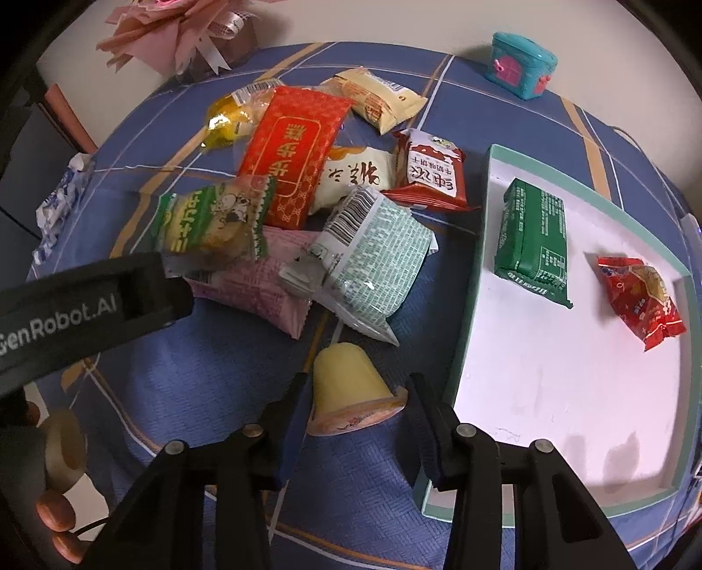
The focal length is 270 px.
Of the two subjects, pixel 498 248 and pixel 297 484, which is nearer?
pixel 297 484

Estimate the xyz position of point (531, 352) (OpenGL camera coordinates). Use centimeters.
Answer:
(10.4, -2.6, -13.3)

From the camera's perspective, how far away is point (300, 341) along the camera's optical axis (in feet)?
0.479

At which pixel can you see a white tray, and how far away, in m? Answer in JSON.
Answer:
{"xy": [548, 373], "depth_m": 0.129}

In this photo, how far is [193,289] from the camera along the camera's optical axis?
137 mm

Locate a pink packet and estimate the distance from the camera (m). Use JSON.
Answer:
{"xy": [259, 280], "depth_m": 0.127}

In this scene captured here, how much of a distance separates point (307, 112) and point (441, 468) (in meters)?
0.207

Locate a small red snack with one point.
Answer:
(640, 298)

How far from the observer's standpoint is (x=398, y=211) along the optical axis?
0.134 meters

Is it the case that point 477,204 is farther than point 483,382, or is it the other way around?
point 477,204

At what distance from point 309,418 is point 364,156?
0.530 ft

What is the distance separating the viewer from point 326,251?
11.6cm

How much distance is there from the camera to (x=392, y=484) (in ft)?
0.389

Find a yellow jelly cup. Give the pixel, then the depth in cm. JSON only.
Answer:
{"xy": [351, 386], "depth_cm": 10.6}

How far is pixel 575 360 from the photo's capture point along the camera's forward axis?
0.129 meters

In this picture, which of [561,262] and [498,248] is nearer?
[561,262]

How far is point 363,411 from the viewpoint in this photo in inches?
3.83

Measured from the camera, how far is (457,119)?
199 millimetres

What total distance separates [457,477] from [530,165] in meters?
0.207

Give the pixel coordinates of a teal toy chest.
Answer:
(521, 65)

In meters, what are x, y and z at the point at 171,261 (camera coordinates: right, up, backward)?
(-0.094, 0.024, -0.113)

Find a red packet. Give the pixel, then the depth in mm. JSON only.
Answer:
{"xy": [289, 153], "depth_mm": 149}

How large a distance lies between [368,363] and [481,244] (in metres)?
0.087
